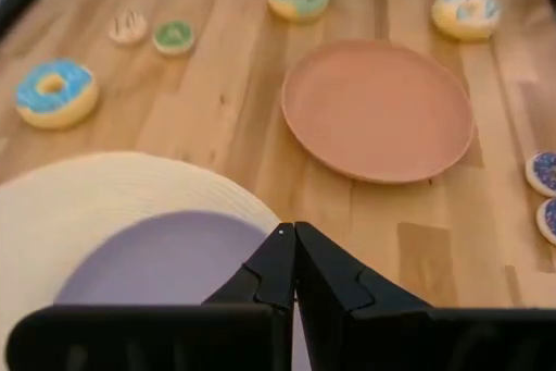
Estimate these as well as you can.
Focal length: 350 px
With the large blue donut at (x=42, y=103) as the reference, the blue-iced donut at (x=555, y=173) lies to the right in the picture.
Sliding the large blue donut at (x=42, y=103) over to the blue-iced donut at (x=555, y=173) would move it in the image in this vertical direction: down.
